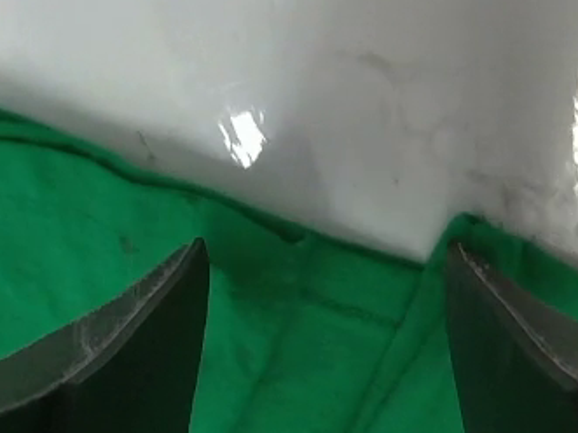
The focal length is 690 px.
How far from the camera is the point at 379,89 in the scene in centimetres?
14.5

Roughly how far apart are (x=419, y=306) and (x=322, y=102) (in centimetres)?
5.3

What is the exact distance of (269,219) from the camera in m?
0.163

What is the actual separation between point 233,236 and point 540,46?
0.081 metres

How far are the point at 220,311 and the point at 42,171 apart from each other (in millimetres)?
55

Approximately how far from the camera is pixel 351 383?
17.4 centimetres

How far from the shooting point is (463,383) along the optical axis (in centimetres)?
12.7

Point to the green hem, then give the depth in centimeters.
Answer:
(302, 411), 18.0 centimeters

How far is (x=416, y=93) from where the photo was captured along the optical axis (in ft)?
0.472

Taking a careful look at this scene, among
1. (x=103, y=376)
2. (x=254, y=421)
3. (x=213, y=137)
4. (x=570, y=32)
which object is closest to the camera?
(x=103, y=376)

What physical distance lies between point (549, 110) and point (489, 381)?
6.2 centimetres

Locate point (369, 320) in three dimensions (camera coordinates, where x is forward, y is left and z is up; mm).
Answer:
(166, -20, -25)

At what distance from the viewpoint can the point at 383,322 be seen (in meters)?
0.165

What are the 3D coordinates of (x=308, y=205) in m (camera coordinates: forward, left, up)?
(0.160, -0.005, 0.003)

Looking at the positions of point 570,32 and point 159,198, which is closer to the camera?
point 570,32

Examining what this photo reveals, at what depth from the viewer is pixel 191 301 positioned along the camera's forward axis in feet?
0.439

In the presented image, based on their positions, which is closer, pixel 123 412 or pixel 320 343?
pixel 123 412

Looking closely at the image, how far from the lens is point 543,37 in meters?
0.133
